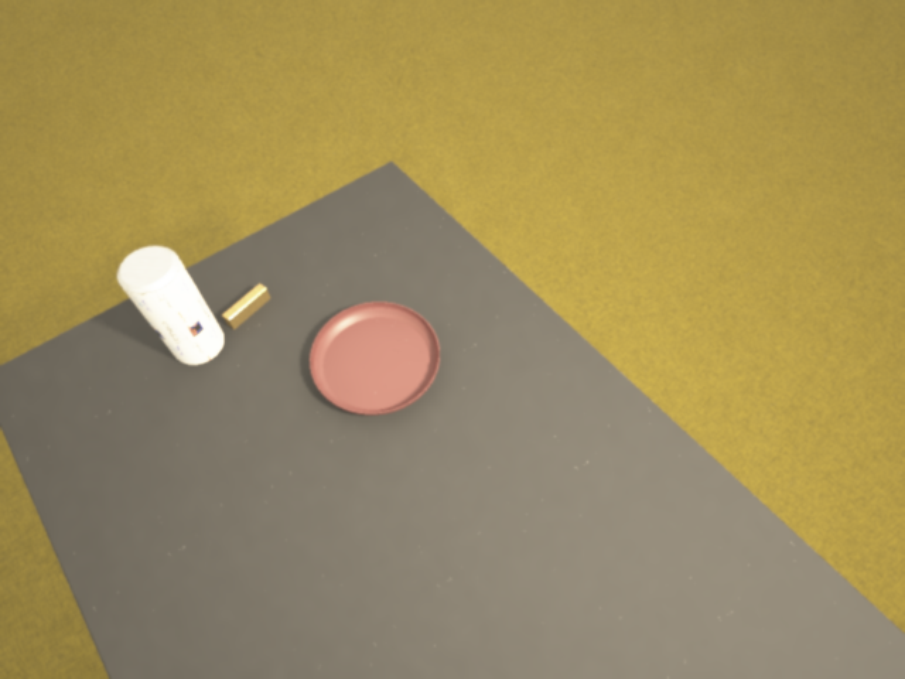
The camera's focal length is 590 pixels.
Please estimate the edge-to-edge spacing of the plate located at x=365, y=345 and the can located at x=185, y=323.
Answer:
10.0 centimetres
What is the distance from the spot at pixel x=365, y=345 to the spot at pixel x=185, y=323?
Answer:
17.7 centimetres
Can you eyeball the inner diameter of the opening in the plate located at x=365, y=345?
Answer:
13.2 centimetres
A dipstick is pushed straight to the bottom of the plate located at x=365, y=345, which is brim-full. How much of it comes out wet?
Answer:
1.4 centimetres
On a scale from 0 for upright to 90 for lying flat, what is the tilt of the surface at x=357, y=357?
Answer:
90 deg
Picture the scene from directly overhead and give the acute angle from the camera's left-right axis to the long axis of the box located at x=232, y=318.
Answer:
52 deg
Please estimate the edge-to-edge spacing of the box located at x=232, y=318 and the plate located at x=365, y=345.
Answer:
8.4 centimetres
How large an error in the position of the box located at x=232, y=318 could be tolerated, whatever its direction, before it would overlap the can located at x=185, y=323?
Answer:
0.9 centimetres
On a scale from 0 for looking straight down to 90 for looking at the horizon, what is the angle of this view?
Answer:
32 deg
